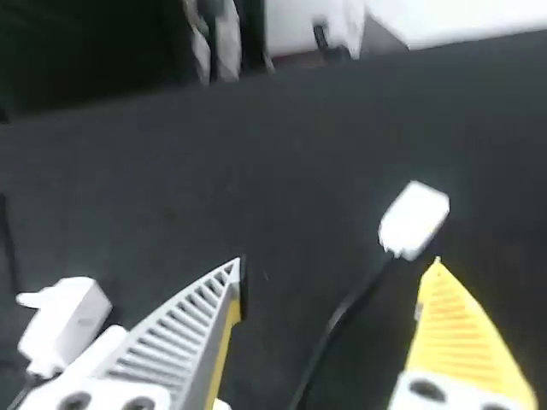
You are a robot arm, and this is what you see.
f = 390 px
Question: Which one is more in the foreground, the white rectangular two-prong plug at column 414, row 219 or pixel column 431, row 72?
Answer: It's the white rectangular two-prong plug at column 414, row 219.

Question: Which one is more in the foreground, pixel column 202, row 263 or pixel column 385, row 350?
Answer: It's pixel column 385, row 350.

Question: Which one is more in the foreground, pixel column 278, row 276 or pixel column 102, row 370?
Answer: It's pixel column 102, row 370.

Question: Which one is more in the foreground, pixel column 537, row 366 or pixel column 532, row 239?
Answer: It's pixel column 537, row 366.

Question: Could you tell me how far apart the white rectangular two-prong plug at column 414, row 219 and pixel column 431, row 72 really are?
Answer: Estimated: 196 millimeters.

